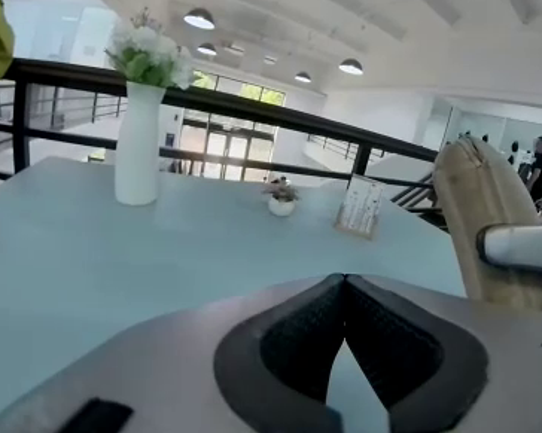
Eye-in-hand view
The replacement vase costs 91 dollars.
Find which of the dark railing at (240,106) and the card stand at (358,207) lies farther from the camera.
the dark railing
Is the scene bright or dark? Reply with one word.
Bright
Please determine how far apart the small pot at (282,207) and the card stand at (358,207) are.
roughly 0.6 ft
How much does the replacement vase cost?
91 dollars
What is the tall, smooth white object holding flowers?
A vase
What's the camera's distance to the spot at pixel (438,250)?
roughly 1.6 ft
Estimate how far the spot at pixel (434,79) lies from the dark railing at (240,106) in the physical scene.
roughly 14.5 ft
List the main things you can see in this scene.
Table, vase of flowers, small potted plant, small card, railing, ceiling lamps, gripper
